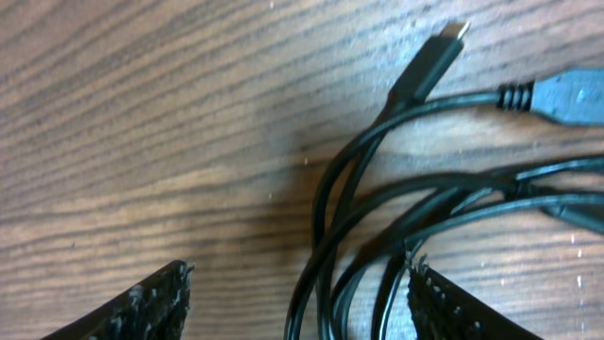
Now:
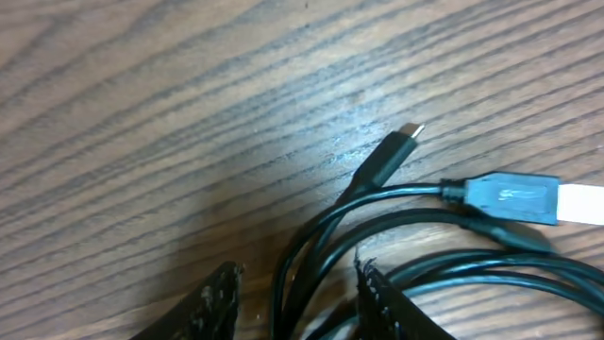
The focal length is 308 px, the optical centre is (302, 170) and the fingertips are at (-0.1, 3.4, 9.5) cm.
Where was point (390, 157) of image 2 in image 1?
[432, 65]
